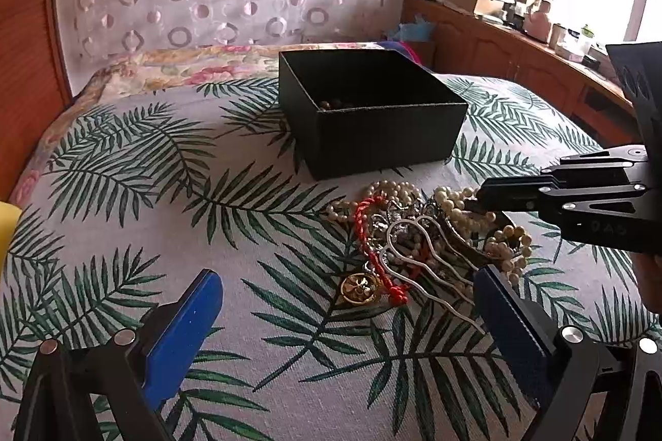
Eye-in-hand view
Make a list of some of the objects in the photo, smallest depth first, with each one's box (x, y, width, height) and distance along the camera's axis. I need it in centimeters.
red braided bracelet: [354, 196, 54, 111], 15.1 cm
round gold pendant: [340, 272, 41, 34], 15.9 cm
black open box: [279, 49, 188, 130], 19.5 cm
wooden cabinet: [512, 47, 72, 69], 112.0 cm
pink vase: [523, 0, 29, 43], 132.4 cm
wooden cabinet: [472, 35, 47, 44], 142.3 cm
wooden cabinet: [432, 20, 42, 54], 171.8 cm
blue plastic bag: [387, 15, 49, 27], 176.9 cm

